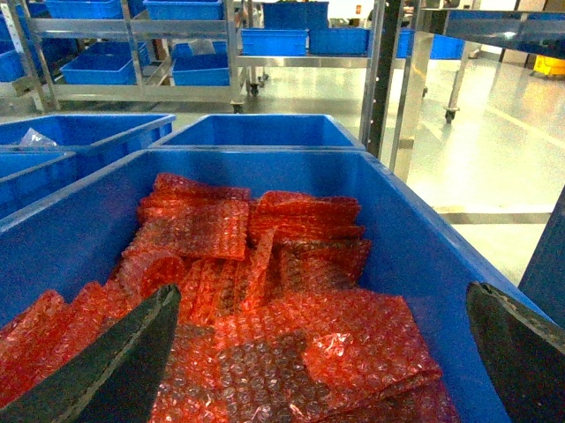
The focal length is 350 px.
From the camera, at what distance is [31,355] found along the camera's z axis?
0.229 metres

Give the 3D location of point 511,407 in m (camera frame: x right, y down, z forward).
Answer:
(0.054, 0.045, 0.085)

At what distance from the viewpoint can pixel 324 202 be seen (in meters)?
0.462

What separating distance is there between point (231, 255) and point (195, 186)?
162 mm

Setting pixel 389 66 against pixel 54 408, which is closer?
pixel 54 408

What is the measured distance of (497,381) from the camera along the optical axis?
8.9cm

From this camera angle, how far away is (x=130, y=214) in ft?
1.498

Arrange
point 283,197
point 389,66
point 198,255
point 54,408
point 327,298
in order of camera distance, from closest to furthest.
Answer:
point 54,408, point 327,298, point 198,255, point 283,197, point 389,66

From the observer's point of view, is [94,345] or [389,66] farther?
[389,66]

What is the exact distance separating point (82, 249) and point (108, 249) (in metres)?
0.048

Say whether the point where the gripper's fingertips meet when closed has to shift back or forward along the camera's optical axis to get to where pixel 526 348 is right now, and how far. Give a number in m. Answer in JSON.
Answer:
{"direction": "back", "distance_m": 0.022}

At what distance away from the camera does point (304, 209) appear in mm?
456

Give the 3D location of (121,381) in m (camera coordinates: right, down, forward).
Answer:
(-0.033, 0.032, 0.069)

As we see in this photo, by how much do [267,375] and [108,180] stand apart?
0.299 metres

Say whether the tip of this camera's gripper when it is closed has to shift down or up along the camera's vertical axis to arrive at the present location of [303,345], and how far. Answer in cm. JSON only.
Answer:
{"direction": "down", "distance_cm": 6.6}

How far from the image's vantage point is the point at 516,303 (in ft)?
0.301

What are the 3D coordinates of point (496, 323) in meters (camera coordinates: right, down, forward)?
(0.052, 0.026, 0.089)

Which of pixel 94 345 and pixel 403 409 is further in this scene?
pixel 403 409

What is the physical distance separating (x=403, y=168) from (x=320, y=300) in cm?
63.6

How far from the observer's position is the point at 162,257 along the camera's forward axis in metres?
0.334

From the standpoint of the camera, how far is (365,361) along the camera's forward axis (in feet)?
0.756

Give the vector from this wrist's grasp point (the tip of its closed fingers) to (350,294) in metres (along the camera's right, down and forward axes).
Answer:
(0.042, 0.040, 0.194)

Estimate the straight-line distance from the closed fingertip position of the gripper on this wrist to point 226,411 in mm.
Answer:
152

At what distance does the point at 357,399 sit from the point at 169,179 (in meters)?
0.392

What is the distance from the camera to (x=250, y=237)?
1.407 feet

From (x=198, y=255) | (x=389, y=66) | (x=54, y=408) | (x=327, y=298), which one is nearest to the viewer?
(x=54, y=408)
